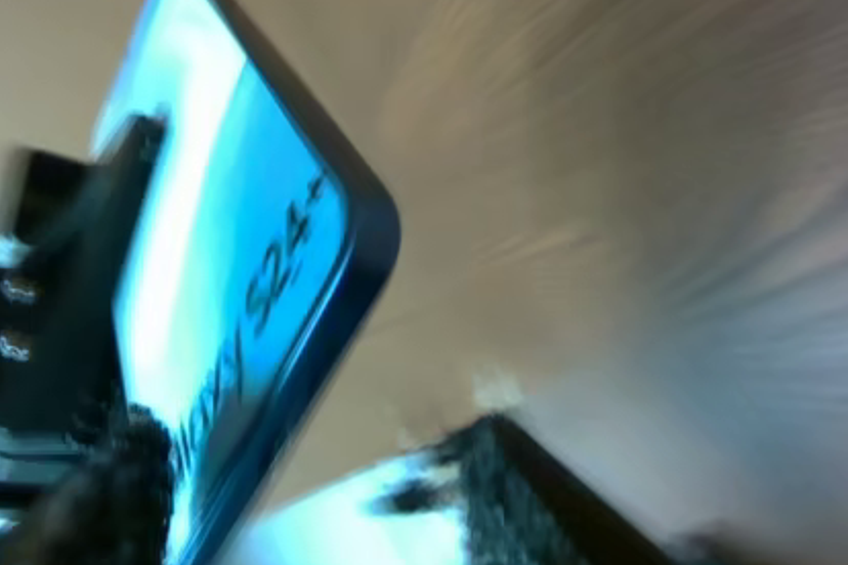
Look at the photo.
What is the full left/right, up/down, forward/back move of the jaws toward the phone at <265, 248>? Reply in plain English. Estimate: 1.0 centimetres to the left, 2.5 centimetres up and 1.3 centimetres forward.
